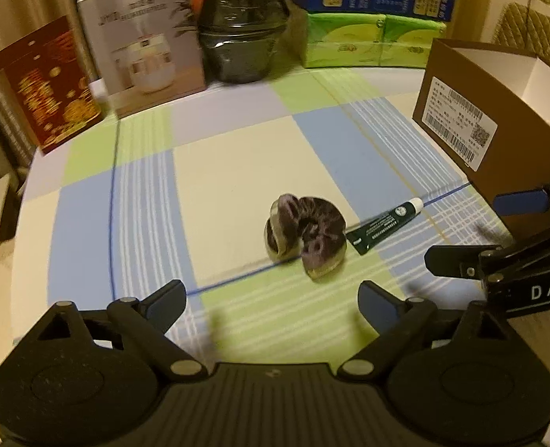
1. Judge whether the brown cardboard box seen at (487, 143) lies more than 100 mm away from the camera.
yes
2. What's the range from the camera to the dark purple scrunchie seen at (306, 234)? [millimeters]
about 215 mm
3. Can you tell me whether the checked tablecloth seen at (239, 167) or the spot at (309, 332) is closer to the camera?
the spot at (309, 332)
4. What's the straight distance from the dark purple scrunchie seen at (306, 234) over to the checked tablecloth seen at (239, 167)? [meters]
about 0.114 m
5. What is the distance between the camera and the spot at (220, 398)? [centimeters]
about 5.2 cm
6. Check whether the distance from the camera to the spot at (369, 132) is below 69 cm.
yes
